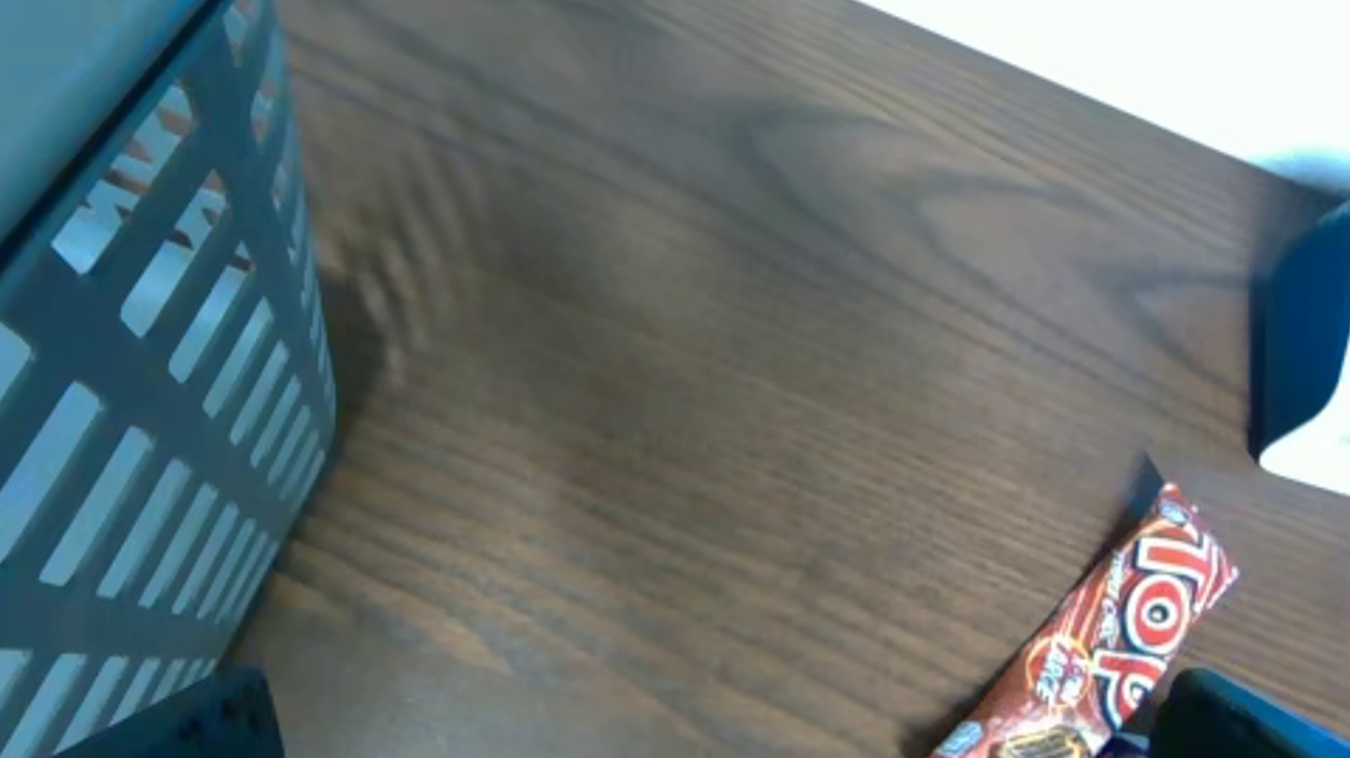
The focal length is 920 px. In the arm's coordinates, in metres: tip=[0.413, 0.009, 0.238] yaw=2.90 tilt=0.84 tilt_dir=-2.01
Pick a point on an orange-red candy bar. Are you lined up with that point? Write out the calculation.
Orange-red candy bar: at (1080, 677)
Where the gripper would land if lowered straight down: (550, 734)
Offset right in the picture ≈ 0.195 m
Offset up in the picture ≈ 0.022 m
Picture right, in the arm's axes = (cos(yaw), sin(yaw)) = (cos(2.90), sin(2.90)) = (-0.971, 0.239)
Picture up, in the arm's axes = (-sin(yaw), cos(yaw)) = (-0.239, -0.971)
Move = offset right * picture right + offset up * picture up = 0.195 * (-0.971, 0.239) + 0.022 * (-0.239, -0.971) = (-0.195, 0.025) m
Goal = tip + move = (0.413, 0.009) + (-0.195, 0.025) = (0.218, 0.034) m
Distance to move = sqrt((-0.195)^2 + 0.025^2) = 0.197 m
Lined up (within 0.02 m)? 0.197 >= 0.02, so no
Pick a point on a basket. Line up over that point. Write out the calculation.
Basket: at (71, 393)
Where the gripper would land if lowered straight down: (550, 734)
Offset right in the picture ≈ -0.090 m
Offset up in the picture ≈ 0.048 m
Picture right, in the arm's axes = (cos(yaw), sin(yaw)) = (cos(2.90), sin(2.90)) = (-0.971, 0.239)
Picture up, in the arm's axes = (-sin(yaw), cos(yaw)) = (-0.239, -0.971)
Move = offset right * picture right + offset up * picture up = -0.090 * (-0.971, 0.239) + 0.048 * (-0.239, -0.971) = (0.076, -0.068) m
Goal = tip + move = (0.413, 0.009) + (0.076, -0.068) = (0.489, -0.059) m
Distance to move = sqrt(0.076^2 + (-0.068)^2) = 0.102 m
Lined up before moving (within 0.02 m)? 0.102 >= 0.02, so no
